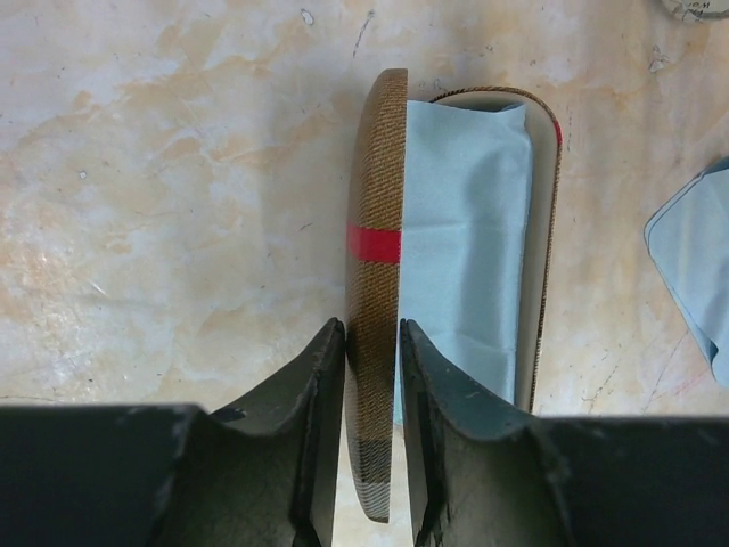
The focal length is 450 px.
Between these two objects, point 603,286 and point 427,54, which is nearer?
point 427,54

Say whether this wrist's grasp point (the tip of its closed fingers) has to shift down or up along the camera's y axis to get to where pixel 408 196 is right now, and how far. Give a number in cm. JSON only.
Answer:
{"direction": "up", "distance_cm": 5.0}

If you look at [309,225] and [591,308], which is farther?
[591,308]

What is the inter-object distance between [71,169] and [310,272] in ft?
0.318

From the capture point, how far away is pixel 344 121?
18.1 cm

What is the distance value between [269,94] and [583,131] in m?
0.146

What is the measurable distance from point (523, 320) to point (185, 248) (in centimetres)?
14.7

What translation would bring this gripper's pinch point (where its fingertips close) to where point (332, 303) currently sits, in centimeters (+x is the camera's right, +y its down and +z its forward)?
(-1.8, -0.6, 4.9)

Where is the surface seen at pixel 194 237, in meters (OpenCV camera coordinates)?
(-0.070, -0.015, 0.177)

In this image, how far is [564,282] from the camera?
8.93 inches

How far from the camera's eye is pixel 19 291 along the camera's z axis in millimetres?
165

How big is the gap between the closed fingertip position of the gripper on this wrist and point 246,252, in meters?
0.068

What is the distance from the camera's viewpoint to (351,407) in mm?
146

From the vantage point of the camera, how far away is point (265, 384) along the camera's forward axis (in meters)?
0.091

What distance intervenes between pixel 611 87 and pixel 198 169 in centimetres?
19.0

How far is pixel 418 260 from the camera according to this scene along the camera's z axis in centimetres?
18.8

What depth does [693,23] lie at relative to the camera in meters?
0.212

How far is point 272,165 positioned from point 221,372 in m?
0.091

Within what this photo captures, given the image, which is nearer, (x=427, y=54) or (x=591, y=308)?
(x=427, y=54)

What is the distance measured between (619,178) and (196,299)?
20.8 centimetres

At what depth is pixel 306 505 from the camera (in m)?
0.064

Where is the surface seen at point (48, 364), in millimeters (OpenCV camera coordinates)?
(-127, 35, 174)

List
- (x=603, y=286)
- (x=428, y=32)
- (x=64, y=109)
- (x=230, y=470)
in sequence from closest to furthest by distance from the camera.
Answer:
(x=230, y=470) → (x=64, y=109) → (x=428, y=32) → (x=603, y=286)

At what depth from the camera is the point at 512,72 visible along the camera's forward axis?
0.195 meters

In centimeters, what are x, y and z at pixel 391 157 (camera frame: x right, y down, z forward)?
(0.6, -3.2, 12.4)

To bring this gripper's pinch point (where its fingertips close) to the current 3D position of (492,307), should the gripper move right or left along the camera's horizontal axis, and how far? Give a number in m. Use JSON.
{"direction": "right", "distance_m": 0.052}

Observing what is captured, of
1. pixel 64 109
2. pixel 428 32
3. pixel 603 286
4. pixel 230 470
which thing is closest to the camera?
pixel 230 470
